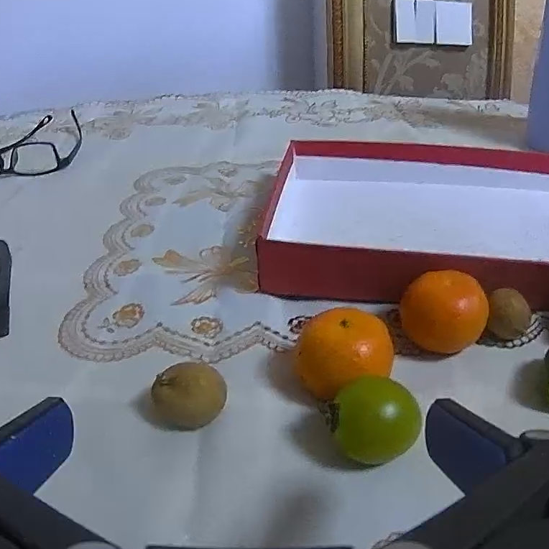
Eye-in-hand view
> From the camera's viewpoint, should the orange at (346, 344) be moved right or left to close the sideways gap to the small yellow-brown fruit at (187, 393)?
Left
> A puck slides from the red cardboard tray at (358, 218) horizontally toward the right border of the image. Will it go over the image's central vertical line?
No
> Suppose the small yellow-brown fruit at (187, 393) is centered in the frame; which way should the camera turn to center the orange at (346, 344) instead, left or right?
Right
